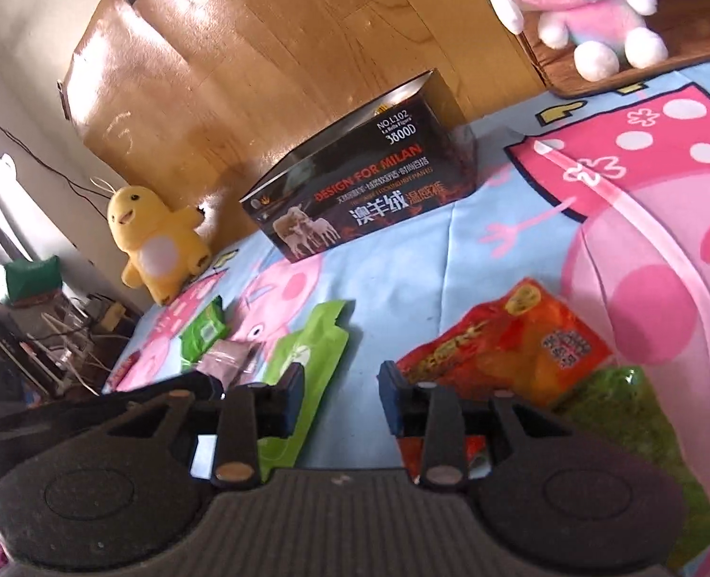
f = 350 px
[request] Point to a small green sachet. Return JSON.
[reply] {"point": [204, 331]}
[request] Tell me how far into the scene the brownish-pink wrapper sits, measured from the camera. Use inches. Return JSON.
[reply] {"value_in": 10.3}
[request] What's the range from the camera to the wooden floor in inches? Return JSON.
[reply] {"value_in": null}
[request] How far back from the lens is the wooden headboard at (254, 67) in inches? Return JSON.
[reply] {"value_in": 16.8}
[request] Estimate, in the real 3D scene, the distance from the black box at (368, 180) to the point at (238, 126). Use inches. Return JSON.
[reply] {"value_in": 14.5}
